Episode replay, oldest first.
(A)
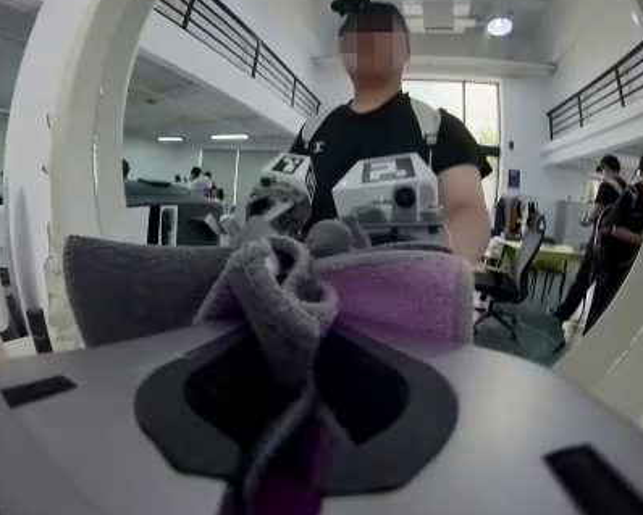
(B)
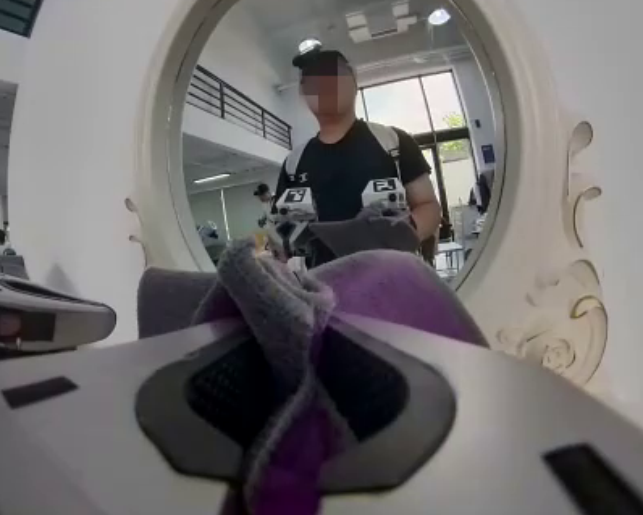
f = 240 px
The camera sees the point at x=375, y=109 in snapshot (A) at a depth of 529 mm.
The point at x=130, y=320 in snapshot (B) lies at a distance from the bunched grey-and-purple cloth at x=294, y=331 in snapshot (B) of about 466 mm.
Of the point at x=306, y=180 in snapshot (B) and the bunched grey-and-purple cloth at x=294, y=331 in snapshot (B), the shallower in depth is the bunched grey-and-purple cloth at x=294, y=331 in snapshot (B).
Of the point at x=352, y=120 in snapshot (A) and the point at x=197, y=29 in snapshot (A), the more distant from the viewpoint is the point at x=197, y=29 in snapshot (A).
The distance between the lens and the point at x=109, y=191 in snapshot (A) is 184 mm.
